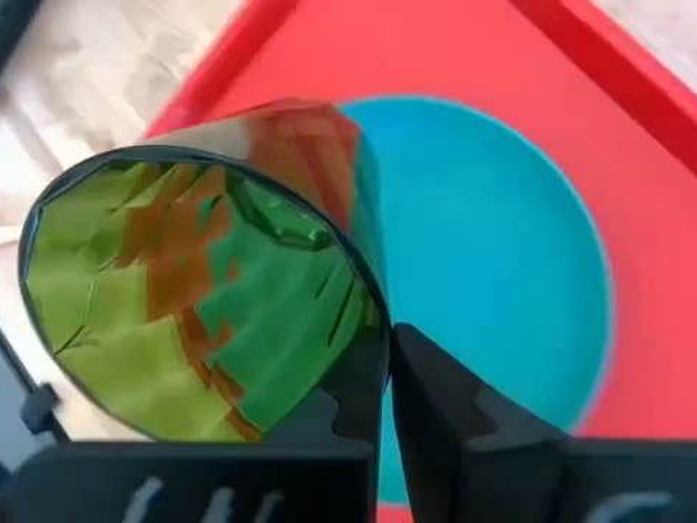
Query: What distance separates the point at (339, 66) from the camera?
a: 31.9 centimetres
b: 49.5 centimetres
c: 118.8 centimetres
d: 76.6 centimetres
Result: a
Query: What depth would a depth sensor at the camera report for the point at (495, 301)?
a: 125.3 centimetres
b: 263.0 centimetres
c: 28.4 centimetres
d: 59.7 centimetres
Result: c
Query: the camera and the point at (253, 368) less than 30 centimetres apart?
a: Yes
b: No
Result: a
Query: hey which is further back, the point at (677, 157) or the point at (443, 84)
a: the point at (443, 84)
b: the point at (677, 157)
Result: a
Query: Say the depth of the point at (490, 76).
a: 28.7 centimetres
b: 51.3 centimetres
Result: a
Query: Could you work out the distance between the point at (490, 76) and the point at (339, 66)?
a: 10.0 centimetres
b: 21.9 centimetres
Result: a
